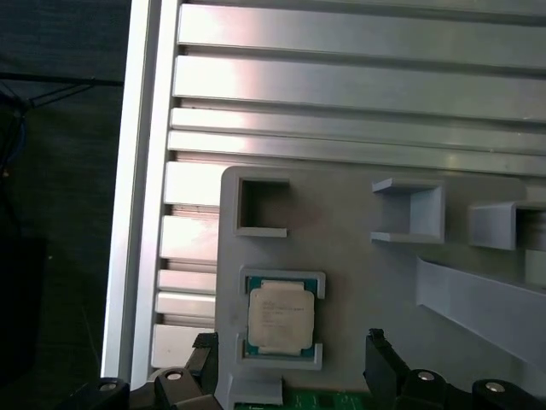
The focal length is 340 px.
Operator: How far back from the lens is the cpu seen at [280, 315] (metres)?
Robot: 0.223 m
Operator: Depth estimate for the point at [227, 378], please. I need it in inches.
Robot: 9.3 in
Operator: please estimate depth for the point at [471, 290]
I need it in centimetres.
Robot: 17.6 cm
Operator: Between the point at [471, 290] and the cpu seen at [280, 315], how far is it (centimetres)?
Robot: 11.3 cm
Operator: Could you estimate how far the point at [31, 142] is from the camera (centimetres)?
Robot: 112.8 cm
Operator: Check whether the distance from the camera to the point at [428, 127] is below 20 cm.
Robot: no
